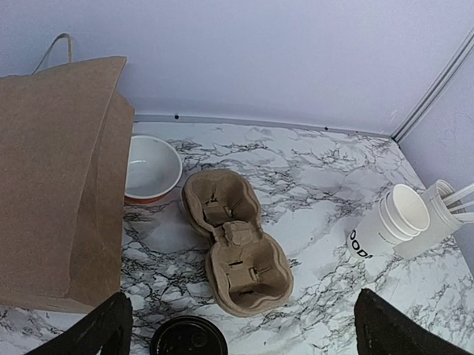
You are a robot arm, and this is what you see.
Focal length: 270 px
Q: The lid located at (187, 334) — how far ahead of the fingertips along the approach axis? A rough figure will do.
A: ~4 inches.
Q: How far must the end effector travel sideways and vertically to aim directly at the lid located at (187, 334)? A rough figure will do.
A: 3 inches left / 8 inches down.
